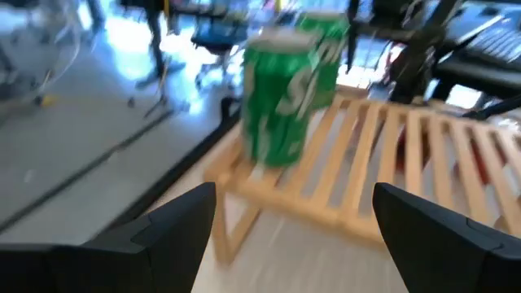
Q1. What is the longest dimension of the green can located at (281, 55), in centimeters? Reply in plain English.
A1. Around 12.4 cm, longest side.

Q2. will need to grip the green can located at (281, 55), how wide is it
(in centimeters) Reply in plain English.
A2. It's about 5.8 cm across.

